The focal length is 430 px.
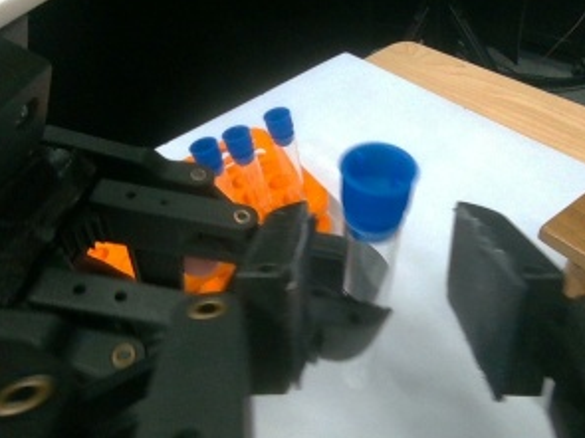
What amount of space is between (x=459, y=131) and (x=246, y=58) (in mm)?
812

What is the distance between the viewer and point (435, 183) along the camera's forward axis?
0.35 metres

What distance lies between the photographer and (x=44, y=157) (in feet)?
0.44

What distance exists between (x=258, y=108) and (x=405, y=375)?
34.9cm

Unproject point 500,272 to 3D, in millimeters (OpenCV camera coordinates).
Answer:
(37, 9, 72)

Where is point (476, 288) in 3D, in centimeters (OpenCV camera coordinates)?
(3.7, 1.4, 8.3)

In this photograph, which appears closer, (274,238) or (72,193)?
(274,238)

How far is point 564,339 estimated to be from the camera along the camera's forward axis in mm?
60

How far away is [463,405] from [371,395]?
0.165 ft

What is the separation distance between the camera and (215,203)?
13.8 cm

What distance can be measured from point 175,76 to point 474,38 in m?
0.98

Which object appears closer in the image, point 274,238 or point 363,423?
point 274,238

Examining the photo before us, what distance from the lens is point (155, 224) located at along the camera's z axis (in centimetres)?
13.6

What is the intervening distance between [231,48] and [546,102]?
79.4 cm

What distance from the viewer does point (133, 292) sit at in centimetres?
11.0

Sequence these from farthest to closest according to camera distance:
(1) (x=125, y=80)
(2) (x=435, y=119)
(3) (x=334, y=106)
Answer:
(1) (x=125, y=80), (3) (x=334, y=106), (2) (x=435, y=119)

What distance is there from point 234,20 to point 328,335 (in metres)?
1.04

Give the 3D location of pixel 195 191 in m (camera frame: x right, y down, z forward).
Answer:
(-0.031, -0.009, 0.144)

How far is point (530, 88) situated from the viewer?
43.7 cm

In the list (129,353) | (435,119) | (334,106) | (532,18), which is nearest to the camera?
(129,353)

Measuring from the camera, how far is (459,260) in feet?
0.30

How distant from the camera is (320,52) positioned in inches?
50.00
